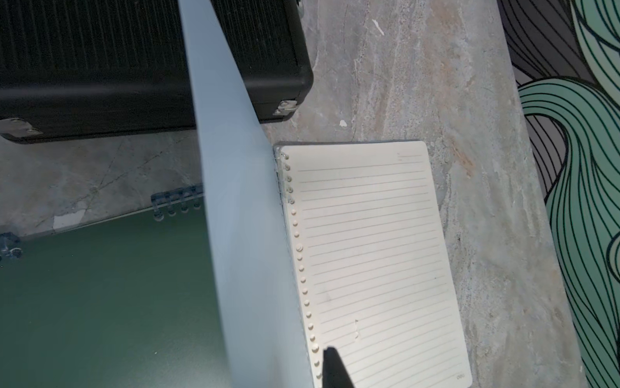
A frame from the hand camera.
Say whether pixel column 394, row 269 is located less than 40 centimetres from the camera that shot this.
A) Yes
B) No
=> A)
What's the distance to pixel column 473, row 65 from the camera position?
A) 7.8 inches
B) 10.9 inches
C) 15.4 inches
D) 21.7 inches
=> C)
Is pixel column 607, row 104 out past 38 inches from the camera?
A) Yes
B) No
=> B)
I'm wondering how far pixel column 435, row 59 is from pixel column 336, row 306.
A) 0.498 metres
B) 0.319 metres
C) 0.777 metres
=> B)
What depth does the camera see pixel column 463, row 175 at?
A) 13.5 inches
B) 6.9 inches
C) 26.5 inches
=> A)
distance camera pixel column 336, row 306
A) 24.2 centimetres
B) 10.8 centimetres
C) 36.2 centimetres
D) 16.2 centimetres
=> A)
